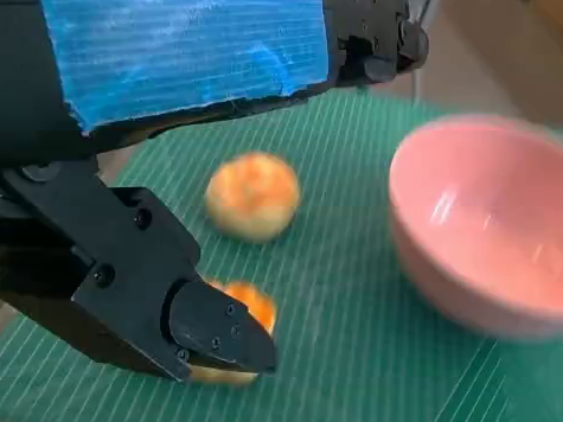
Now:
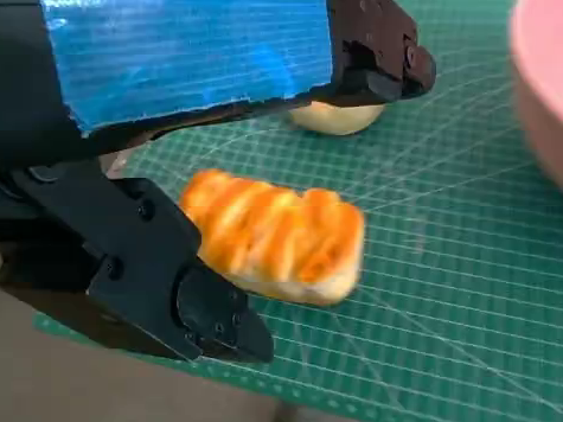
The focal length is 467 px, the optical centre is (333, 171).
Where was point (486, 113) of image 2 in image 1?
[368, 231]
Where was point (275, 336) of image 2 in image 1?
[194, 410]
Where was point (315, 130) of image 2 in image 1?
[234, 237]
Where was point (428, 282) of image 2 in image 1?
[320, 364]
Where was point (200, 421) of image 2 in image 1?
out of view
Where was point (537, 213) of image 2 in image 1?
[402, 311]
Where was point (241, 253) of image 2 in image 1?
hidden
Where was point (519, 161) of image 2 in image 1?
[391, 271]
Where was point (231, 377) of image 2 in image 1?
out of view
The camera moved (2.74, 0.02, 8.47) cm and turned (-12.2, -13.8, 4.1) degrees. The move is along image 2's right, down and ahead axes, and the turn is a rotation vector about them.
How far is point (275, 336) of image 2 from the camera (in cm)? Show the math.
Match in image 1: (194, 410)
Lens distortion: small
Without the rotation = (194, 410) rotated by (12.2, 13.8, -4.1) degrees = (329, 293)
Disparity in x = 329 - 275 = 54 px
Pixels from centre = 329 - 333 = -4 px
Depth = (focal length · move right - pixels from centre · move ahead) / disparity = (467 · 2.74 - (-4) · 8.47) / 54 = (1279.58 - (-33.88)) / 54 = 1313.46 / 54 = 24.3 cm
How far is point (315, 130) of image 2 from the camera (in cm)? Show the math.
Match in image 1: (234, 237)
Lens distortion: small
Without the rotation = (234, 237) rotated by (12.2, 13.8, -4.1) degrees = (350, 139)
Disparity in x = 350 - 315 = 35 px
Pixels from centre = 350 - 333 = 17 px
Depth = (focal length · move right - pixels from centre · move ahead) / disparity = (467 · 2.74 - 17 · 8.47) / 35 = (1279.58 - 143.99) / 35 = 1135.59 / 35 = 32.4 cm
